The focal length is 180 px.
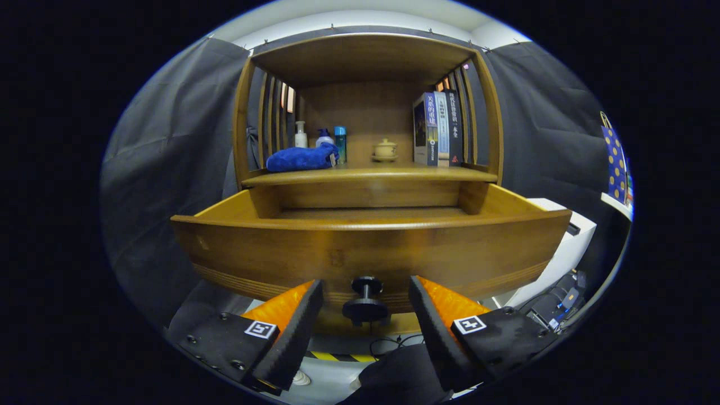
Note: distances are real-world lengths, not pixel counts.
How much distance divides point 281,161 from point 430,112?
1.457 ft

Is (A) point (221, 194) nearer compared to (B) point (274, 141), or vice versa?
(B) point (274, 141)

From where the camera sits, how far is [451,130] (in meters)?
0.444

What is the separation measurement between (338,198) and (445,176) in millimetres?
286

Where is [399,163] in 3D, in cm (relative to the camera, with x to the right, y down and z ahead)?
(10.4, -16.7, 55.3)

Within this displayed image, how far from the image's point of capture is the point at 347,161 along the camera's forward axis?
2.310ft

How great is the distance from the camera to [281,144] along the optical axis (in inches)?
21.01

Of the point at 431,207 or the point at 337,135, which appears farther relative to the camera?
the point at 337,135

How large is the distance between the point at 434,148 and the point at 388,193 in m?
0.200

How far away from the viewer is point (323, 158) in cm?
44.2

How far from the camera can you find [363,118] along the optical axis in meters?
0.638

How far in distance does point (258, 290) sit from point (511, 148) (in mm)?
1508

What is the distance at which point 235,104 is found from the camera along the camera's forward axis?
10.42 inches

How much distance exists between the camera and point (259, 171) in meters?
0.415

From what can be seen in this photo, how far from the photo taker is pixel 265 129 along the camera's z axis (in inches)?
17.35

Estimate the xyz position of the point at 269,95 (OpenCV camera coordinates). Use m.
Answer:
(-0.285, -0.390, 0.386)

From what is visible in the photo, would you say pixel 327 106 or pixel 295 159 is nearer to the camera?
pixel 295 159
